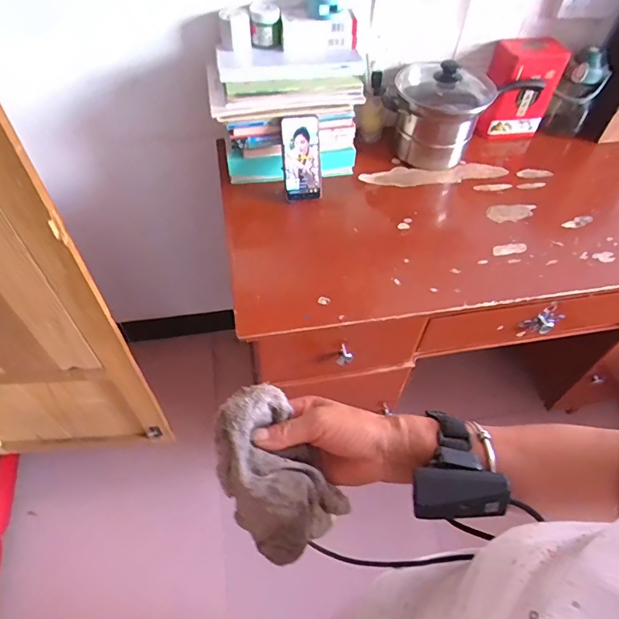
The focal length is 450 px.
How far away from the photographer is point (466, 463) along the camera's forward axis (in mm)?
346

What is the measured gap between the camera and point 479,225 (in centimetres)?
108.0

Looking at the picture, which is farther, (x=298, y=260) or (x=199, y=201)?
(x=199, y=201)

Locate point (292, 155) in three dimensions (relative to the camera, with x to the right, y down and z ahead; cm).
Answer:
(-3.4, -31.0, 89.6)

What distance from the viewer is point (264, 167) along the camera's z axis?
944mm

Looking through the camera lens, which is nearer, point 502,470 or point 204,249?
point 502,470

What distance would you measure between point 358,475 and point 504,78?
993mm

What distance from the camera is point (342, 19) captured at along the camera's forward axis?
849 millimetres

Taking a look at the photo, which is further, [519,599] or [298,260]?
[298,260]

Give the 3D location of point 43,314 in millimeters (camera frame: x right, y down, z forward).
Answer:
(-452, 9, 759)

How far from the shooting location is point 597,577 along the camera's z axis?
199 mm

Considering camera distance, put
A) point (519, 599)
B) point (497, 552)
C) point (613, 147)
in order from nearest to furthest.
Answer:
1. point (519, 599)
2. point (497, 552)
3. point (613, 147)

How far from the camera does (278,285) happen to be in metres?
1.15

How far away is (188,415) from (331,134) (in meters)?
1.10

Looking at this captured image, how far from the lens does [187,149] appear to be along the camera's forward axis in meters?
1.18

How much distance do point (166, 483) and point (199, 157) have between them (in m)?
1.00

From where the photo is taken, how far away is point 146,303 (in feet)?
5.03

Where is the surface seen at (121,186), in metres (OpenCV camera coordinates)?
(-0.541, -0.355, 1.283)

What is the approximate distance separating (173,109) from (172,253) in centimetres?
49.3

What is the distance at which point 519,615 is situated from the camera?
0.21 metres

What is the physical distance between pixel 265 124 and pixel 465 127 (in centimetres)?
42.1

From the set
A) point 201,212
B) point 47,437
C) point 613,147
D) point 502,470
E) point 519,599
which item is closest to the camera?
point 519,599

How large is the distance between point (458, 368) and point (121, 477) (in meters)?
1.14
